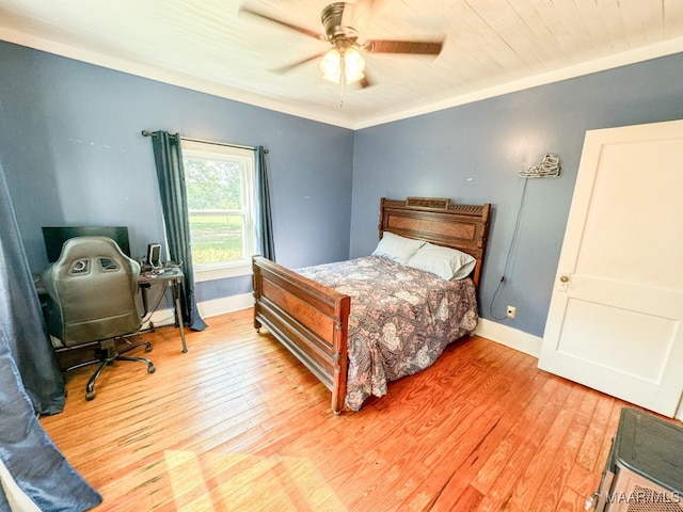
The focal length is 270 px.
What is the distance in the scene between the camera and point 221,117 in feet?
9.91

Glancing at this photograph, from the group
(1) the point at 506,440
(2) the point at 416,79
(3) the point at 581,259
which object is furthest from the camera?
(2) the point at 416,79

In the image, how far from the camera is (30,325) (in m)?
1.75

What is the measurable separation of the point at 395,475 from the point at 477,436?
24.9 inches

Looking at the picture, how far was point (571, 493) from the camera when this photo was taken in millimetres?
1412

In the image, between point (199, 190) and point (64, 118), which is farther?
point (199, 190)

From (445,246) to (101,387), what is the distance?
342 centimetres

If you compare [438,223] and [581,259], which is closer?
[581,259]

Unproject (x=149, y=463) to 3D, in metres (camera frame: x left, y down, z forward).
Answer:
(1.06, 1.15, 1.50)

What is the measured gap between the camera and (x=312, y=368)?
2072mm

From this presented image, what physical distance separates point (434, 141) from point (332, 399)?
299cm

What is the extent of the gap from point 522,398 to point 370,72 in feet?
9.93

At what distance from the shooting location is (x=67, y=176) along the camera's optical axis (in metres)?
2.35

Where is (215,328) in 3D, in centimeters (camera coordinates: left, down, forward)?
(142, 81, 306)

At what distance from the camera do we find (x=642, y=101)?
78.6 inches

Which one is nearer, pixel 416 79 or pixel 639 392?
pixel 639 392

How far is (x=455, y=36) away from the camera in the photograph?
75.0 inches

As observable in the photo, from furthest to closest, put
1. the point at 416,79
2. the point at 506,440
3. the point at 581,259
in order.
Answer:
the point at 416,79 > the point at 581,259 > the point at 506,440

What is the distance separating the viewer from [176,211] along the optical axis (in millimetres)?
2791

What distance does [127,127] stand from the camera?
254cm

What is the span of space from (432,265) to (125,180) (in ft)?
10.4

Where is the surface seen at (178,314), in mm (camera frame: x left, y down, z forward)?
(1534, 548, 2566)

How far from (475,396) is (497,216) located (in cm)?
177
